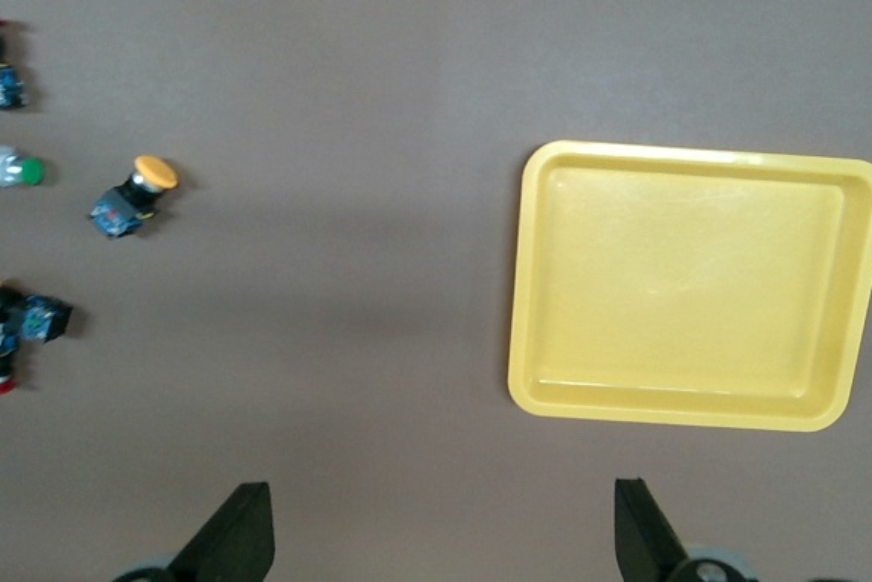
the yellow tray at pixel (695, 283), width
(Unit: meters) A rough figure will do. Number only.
0.33
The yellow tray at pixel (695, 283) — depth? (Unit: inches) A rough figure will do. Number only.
22
